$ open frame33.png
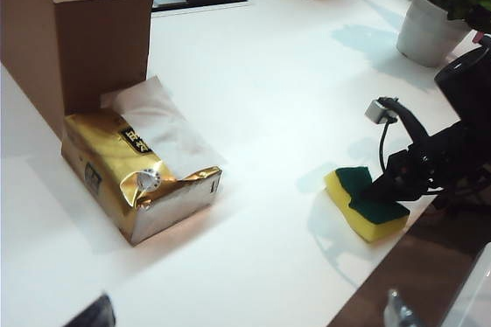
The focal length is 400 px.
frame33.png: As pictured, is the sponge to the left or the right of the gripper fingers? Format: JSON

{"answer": "right"}

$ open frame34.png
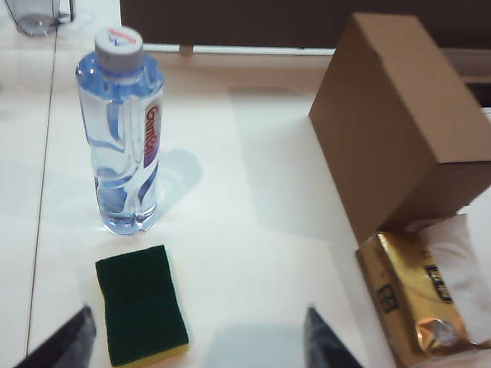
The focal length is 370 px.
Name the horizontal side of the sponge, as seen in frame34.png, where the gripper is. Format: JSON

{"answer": "right"}

